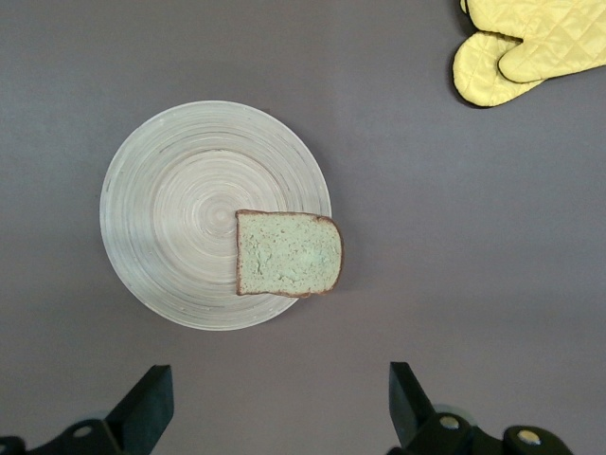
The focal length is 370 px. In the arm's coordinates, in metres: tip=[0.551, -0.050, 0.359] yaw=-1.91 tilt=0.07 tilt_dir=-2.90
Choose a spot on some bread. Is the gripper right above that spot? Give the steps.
Bread: at (289, 250)
Where the gripper would land: (289, 245)
Error right in the picture ~ 0.000 m
Error up in the picture ~ -0.006 m
Picture right, in the arm's axes = (cos(yaw), sin(yaw)) = (cos(-1.91), sin(-1.91)) = (-0.333, -0.943)
Picture up, in the arm's axes = (-sin(yaw), cos(yaw)) = (0.943, -0.333)
Move = error right * picture right + error up * picture up = 0.000 * (-0.333, -0.943) + (-0.006) * (0.943, -0.333) = (-0.006, 0.002) m
New position = tip + move = (0.551, -0.050) + (-0.006, 0.002) = (0.545, -0.048) m
Length of the move = sqrt((-0.006)**2 + 0.002**2) = 0.006 m
Lined up (within 0.02 m)? 0.006 < 0.02, so yes
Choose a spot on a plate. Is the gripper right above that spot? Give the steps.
Plate: at (204, 160)
Where the gripper would land: (289, 245)
Error right in the picture ~ -0.110 m
Error up in the picture ~ 0.113 m
Picture right, in the arm's axes = (cos(yaw), sin(yaw)) = (cos(-1.91), sin(-1.91)) = (-0.333, -0.943)
Picture up, in the arm's axes = (-sin(yaw), cos(yaw)) = (0.943, -0.333)
Move = error right * picture right + error up * picture up = -0.110 * (-0.333, -0.943) + 0.113 * (0.943, -0.333) = (0.143, 0.066) m
New position = tip + move = (0.551, -0.050) + (0.143, 0.066) = (0.694, 0.016) m
Length of the move = sqrt(0.143**2 + 0.066**2) = 0.157 m
Lined up (within 0.02 m)? 0.157 >= 0.02, so no
